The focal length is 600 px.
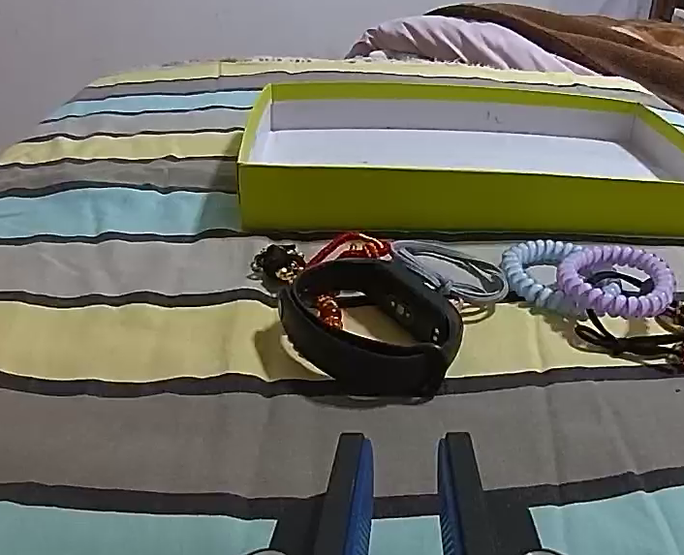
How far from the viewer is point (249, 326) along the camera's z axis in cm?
22.7

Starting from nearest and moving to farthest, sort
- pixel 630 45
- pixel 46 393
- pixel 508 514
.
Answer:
pixel 508 514
pixel 46 393
pixel 630 45

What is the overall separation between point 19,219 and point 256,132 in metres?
0.15

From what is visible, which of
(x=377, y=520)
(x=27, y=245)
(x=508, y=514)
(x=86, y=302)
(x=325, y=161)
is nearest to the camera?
(x=508, y=514)

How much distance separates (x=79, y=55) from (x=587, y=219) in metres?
1.27

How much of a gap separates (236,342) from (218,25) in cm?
132.6

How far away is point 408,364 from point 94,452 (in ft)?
0.34

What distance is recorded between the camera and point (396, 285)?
0.23 metres

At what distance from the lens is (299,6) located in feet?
4.69

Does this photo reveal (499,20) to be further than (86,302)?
Yes

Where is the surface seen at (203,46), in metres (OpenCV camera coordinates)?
(-0.347, -0.563, 1.357)

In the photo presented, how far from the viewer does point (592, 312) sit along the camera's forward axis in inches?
8.75

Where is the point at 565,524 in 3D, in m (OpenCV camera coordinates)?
(0.061, 0.069, 0.148)

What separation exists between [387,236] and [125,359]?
0.450ft

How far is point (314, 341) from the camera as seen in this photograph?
7.77 inches

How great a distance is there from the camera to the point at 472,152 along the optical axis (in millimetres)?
377

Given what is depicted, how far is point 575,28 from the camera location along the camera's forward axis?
0.82 metres

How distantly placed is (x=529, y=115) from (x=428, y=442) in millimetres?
308

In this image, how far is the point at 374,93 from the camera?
0.40 metres

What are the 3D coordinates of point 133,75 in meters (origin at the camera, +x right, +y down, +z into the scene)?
(-0.219, -0.207, 0.565)

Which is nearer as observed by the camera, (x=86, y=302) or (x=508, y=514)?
(x=508, y=514)

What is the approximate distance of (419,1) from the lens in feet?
5.26

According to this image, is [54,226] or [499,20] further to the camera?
[499,20]
